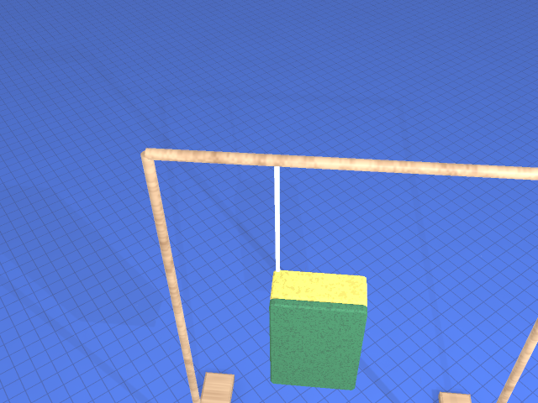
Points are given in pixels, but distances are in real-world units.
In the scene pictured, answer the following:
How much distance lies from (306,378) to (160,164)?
0.549 m

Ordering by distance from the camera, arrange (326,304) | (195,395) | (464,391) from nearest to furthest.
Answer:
(326,304) → (195,395) → (464,391)

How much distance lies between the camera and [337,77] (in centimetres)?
105.8

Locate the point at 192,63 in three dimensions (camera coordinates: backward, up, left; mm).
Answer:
(-1105, 260, 145)

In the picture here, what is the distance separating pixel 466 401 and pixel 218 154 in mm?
416

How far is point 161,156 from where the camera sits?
311mm

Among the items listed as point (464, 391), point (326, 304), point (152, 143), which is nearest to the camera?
point (326, 304)

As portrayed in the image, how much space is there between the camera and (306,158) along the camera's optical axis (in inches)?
11.99

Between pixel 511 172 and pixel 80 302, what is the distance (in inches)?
21.45

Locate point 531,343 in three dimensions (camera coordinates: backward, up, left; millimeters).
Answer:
(-387, -94, -173)

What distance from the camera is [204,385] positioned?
0.599 metres

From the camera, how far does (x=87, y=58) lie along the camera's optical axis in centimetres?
112.6

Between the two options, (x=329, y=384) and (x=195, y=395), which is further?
(x=195, y=395)

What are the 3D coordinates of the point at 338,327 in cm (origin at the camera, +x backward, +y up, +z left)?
(-35.7, -7.7, -4.2)

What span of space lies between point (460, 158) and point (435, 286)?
260mm

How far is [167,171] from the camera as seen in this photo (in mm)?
871

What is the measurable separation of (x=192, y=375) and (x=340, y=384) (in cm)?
12.5

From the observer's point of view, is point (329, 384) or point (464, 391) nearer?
point (329, 384)

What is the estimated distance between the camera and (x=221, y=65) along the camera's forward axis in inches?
43.16

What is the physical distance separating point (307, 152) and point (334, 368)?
0.544 metres

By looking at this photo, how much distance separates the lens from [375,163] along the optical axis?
0.301 metres

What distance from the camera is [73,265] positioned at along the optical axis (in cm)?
73.8
